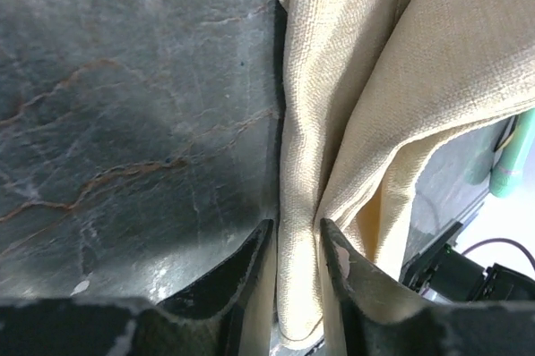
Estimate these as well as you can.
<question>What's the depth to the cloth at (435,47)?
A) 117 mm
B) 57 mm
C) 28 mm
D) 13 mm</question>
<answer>A) 117 mm</answer>
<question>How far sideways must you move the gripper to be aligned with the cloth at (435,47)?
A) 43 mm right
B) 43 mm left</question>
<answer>A) 43 mm right</answer>
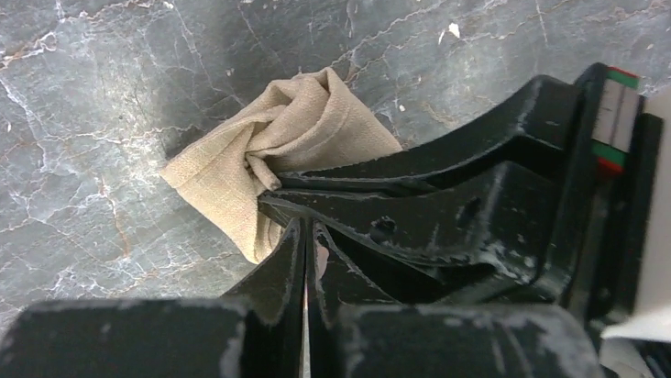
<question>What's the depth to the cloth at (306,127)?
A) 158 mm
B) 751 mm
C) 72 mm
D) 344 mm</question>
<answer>A) 158 mm</answer>
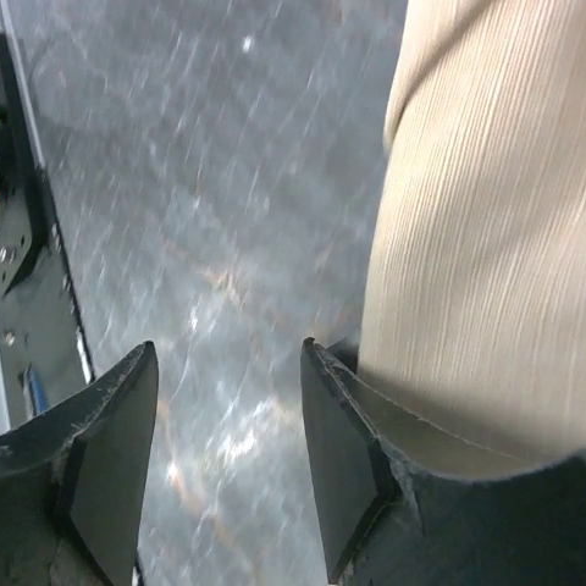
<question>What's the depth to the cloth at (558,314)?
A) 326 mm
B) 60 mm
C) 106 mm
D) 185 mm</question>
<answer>C) 106 mm</answer>
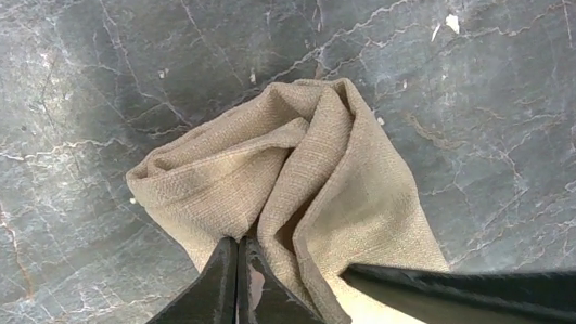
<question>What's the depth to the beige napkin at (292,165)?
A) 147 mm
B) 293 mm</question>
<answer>A) 147 mm</answer>
